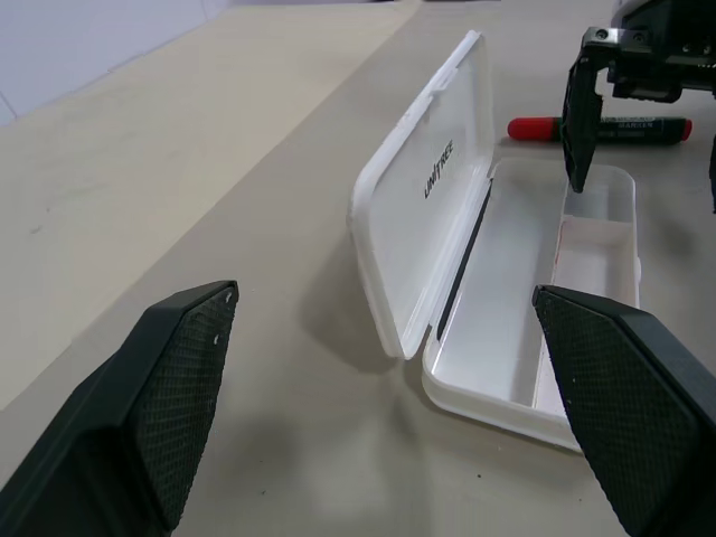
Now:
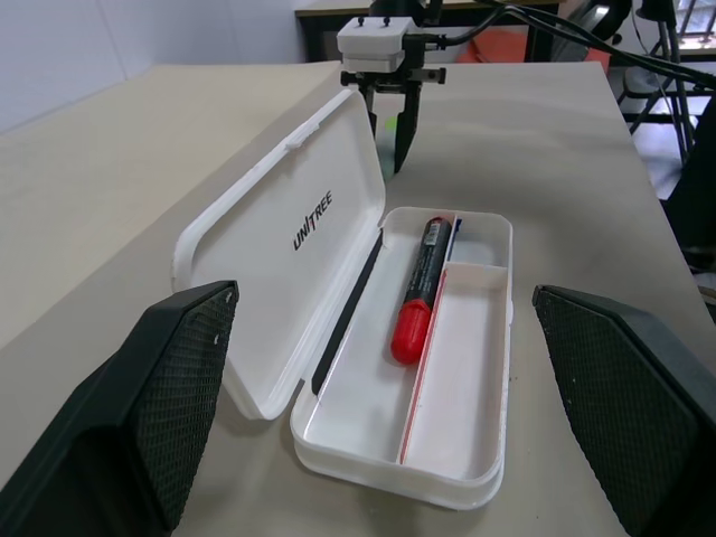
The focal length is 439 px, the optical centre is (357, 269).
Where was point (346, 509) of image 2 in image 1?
[474, 446]
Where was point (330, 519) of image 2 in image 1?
[460, 454]
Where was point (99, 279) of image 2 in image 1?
[211, 221]
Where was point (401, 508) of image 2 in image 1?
[528, 450]
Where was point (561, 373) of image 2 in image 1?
on the gripper
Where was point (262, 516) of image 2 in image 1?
[395, 446]
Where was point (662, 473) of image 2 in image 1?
on the gripper
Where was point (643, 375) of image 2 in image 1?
on the gripper
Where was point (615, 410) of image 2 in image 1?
on the gripper
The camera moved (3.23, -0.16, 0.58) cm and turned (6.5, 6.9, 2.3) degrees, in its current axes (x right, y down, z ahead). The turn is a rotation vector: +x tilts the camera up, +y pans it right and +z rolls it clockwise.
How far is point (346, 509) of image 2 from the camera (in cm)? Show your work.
Same point in image 1: (474, 446)
Lens distortion: small
Corrected for the turn = (474, 446) rotated by (-6.5, -6.9, -2.3) degrees = (432, 497)
Disparity in x = 432 - 346 = 86 px
Pixels from centre = 432 - 357 = 75 px
Depth = (focal length * move right - pixels from centre * move ahead) / disparity = (439 * 3.23 - 75 * 0.58) / 86 = (1417.97 - 43.5) / 86 = 1374.47 / 86 = 16.0 cm
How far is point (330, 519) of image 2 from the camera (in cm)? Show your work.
Same point in image 1: (460, 454)
Lens distortion: small
Corrected for the turn = (460, 454) rotated by (-6.5, -6.9, -2.3) degrees = (418, 507)
Disparity in x = 418 - 330 = 88 px
Pixels from centre = 418 - 357 = 61 px
Depth = (focal length * move right - pixels from centre * move ahead) / disparity = (439 * 3.23 - 61 * 0.58) / 88 = (1417.97 - 35.38) / 88 = 1382.59 / 88 = 15.7 cm
